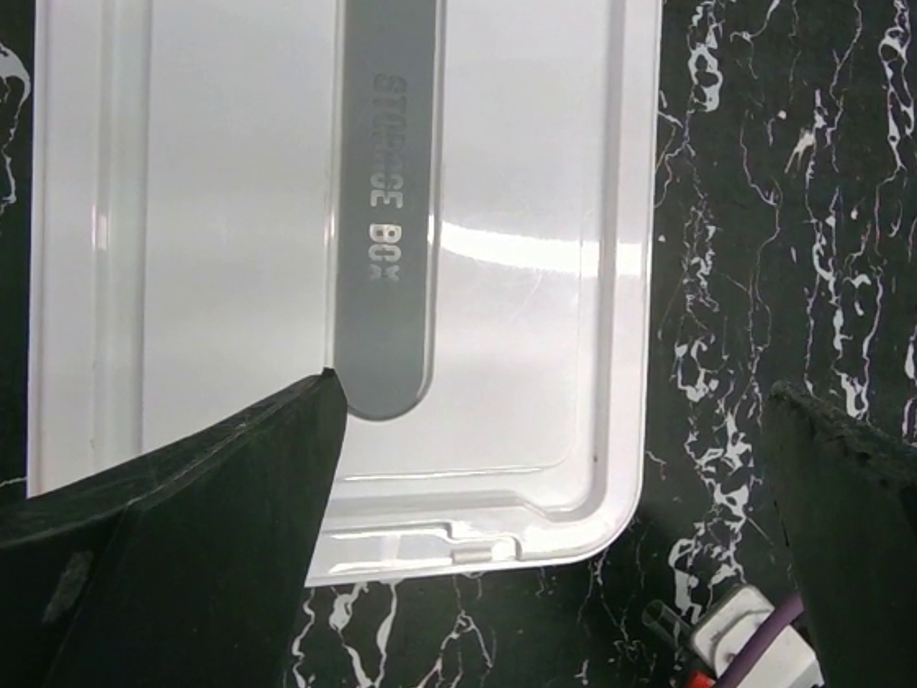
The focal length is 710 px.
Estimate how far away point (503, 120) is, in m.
0.26
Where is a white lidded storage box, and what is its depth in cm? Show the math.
Pixel: (205, 153)
Edges: (33, 237), (650, 249)
Size in pixels = √((650 - 33)² + (249 - 237)²) = 617 px
Physical size ≈ 21.1 cm
Depth = focal length · physical size / size in pixels = 710 · 21.1 / 617 = 24.3 cm
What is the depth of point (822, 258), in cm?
49.8
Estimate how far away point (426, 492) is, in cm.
25.8
